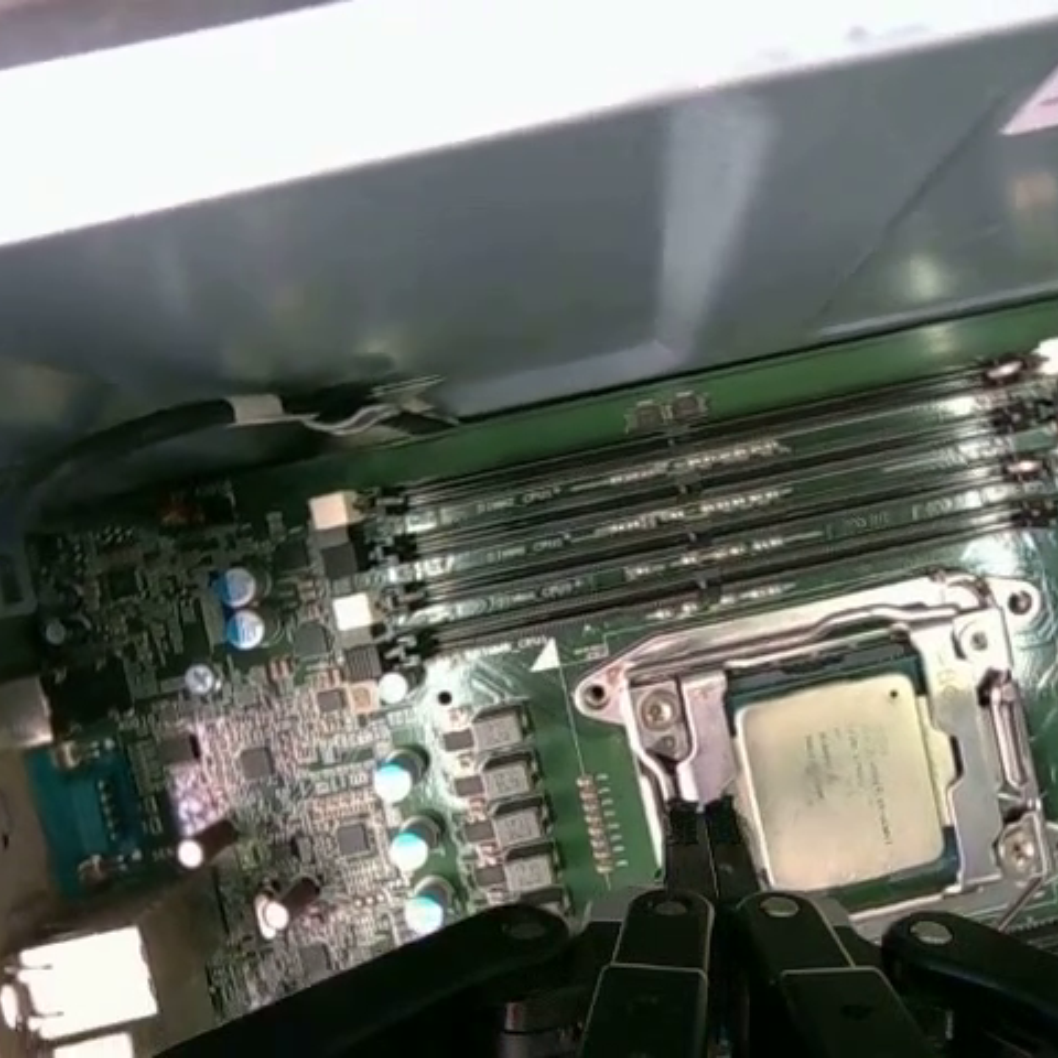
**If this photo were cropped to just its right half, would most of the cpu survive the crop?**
yes

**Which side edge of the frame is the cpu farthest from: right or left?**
left

